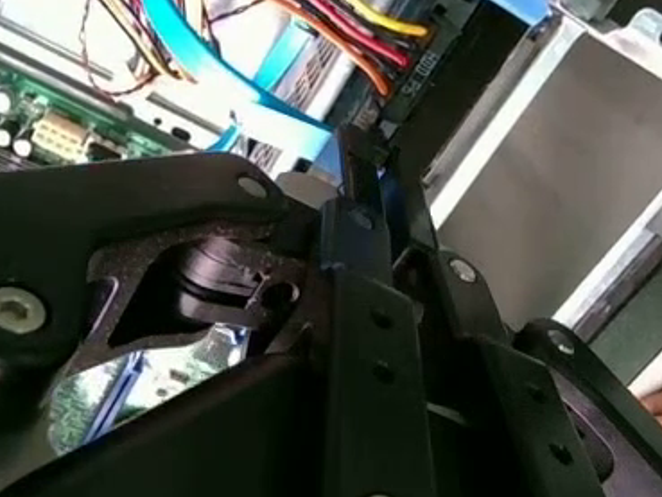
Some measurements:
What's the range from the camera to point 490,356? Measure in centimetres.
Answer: 10.0cm
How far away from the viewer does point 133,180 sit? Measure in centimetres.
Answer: 9.9cm
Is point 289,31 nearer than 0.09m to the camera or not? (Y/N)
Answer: N
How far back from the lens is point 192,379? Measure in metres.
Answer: 0.372m
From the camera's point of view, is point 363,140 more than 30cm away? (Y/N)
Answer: N
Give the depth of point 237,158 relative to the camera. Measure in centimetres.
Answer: 11.9cm
